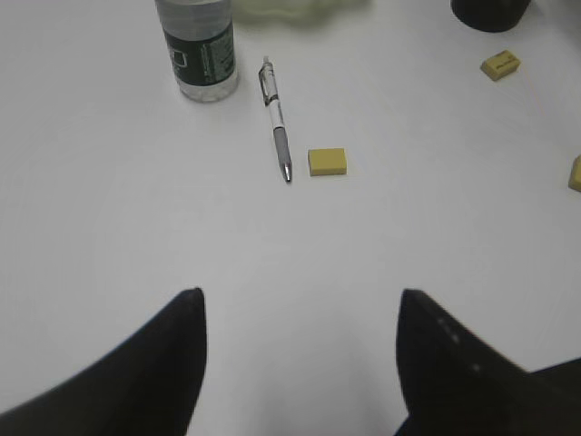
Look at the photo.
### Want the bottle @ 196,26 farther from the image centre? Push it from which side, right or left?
right

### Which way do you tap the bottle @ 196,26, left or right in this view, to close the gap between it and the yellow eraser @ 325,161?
right

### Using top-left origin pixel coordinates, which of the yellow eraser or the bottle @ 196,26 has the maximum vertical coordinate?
the yellow eraser

